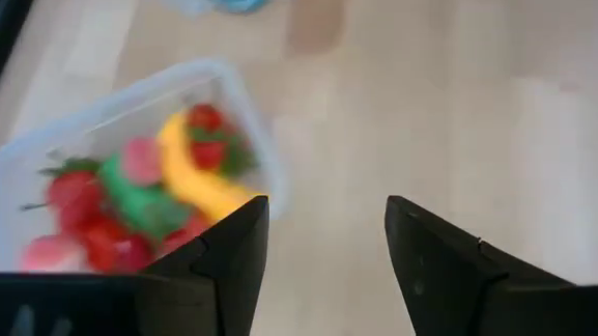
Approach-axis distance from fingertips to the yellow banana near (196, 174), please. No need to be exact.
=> About 4 inches, forward only.
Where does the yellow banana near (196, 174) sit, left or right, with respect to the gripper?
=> Left.
